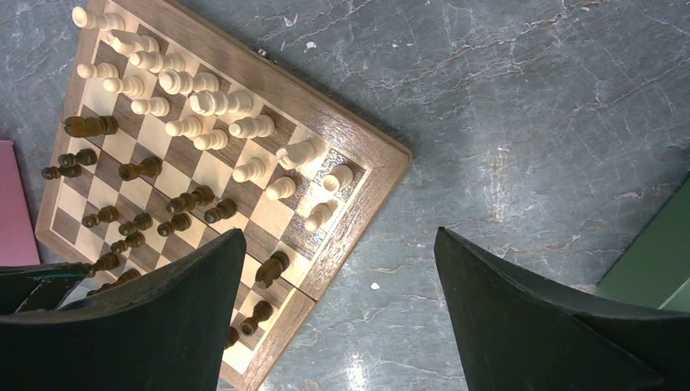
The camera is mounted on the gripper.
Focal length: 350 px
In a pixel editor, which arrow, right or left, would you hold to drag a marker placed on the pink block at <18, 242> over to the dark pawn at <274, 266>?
Right.
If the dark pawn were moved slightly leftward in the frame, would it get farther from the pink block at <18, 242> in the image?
No.
